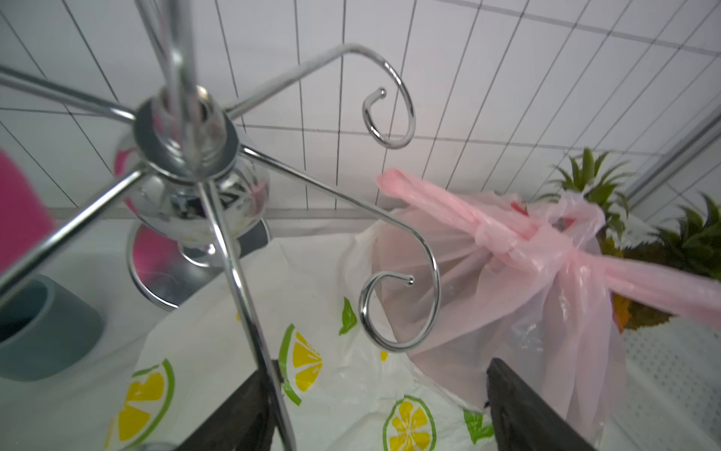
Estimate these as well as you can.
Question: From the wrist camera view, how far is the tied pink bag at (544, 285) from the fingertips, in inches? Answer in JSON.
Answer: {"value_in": 6.1}

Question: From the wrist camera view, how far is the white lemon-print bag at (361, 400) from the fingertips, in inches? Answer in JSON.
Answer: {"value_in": 8.8}

